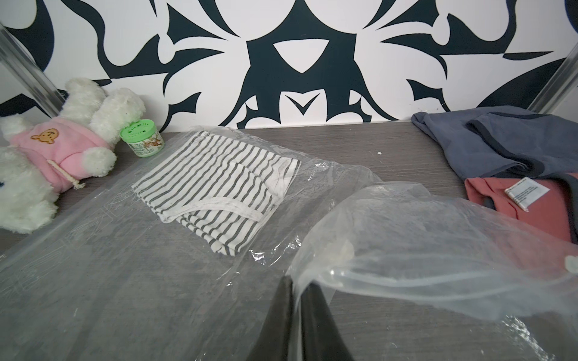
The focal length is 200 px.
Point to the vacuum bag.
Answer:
(438, 238)

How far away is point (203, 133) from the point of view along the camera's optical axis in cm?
49.3

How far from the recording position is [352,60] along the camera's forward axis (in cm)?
44.7

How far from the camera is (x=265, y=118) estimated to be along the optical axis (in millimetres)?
527

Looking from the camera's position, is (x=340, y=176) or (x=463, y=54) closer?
(x=340, y=176)

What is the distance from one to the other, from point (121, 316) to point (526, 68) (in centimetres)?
89.3

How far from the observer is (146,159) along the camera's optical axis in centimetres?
44.1

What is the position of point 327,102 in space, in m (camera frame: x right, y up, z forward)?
(0.086, 0.170, 0.507)

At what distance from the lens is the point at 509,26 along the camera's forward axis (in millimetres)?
420

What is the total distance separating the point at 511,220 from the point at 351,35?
405 mm

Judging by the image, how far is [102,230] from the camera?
32.7cm

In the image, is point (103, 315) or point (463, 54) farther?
point (463, 54)

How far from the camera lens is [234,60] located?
0.44m

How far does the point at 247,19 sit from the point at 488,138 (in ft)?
1.77

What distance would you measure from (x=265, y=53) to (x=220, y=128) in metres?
0.21

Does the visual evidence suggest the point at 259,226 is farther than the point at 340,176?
No

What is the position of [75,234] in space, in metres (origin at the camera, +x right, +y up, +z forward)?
(-0.351, -0.090, 0.325)

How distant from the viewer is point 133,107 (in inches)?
16.61
